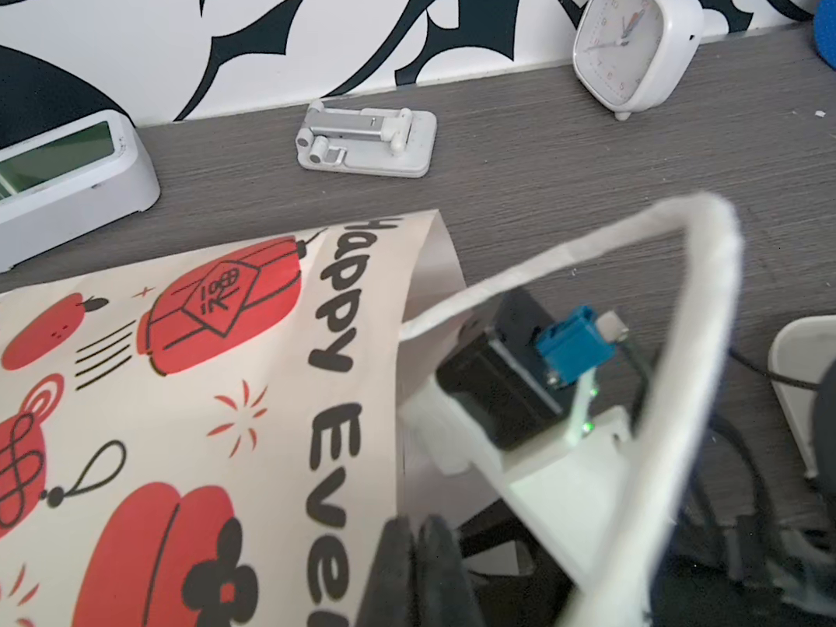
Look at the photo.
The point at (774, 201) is 0.0 in above the work surface.
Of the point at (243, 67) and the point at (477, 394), the point at (477, 394) is higher.
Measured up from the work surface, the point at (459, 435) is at 6.1 in.
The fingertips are 7.9 in off the work surface.
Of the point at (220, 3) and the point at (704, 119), the point at (220, 3) is higher.
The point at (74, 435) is 5.7 in above the work surface.
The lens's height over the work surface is 12.0 in.
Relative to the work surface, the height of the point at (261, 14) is 2.5 in.
